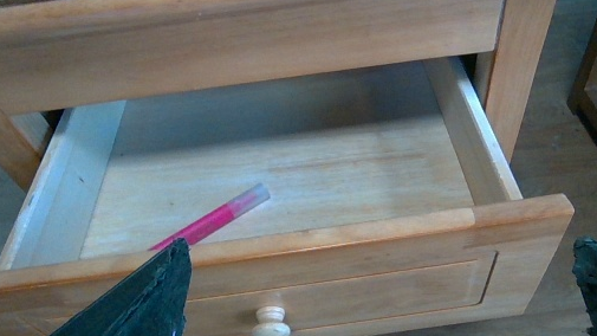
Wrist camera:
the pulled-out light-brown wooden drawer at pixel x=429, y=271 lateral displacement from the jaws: Right 5.0 cm.
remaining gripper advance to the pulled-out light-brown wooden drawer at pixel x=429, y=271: 13.8 cm.
